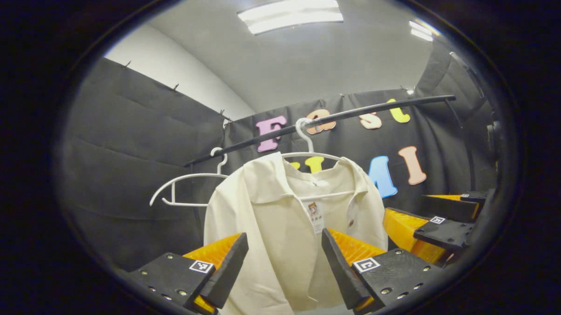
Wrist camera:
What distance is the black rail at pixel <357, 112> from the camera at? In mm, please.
345 millimeters
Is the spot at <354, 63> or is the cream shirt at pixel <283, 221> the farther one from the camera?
the spot at <354, 63>
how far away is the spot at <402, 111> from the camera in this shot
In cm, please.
81.4 centimeters
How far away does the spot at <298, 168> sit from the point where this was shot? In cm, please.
102.3 centimeters
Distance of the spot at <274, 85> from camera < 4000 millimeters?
yes
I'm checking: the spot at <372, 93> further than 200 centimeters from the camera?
no
